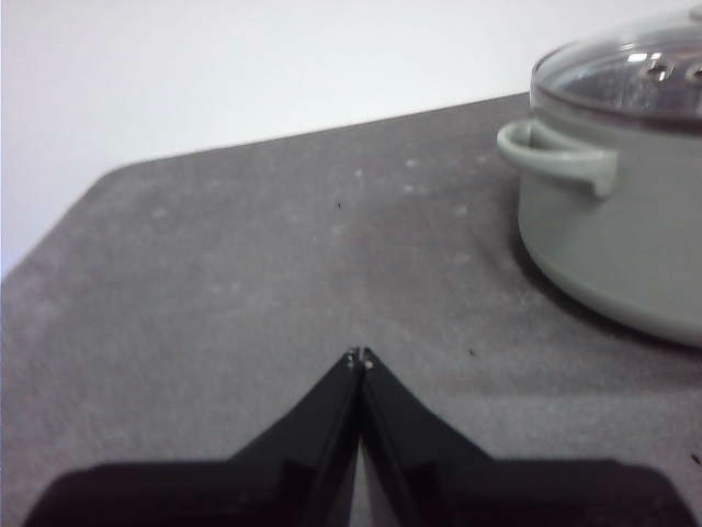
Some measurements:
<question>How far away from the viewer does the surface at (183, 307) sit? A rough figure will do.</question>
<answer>41 cm</answer>
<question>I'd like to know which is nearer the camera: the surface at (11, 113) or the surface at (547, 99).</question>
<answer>the surface at (547, 99)</answer>
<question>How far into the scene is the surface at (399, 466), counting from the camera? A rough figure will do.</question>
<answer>8 cm</answer>
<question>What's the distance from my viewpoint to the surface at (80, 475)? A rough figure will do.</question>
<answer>6 cm</answer>
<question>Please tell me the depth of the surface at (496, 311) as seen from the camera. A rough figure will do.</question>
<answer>35 cm</answer>
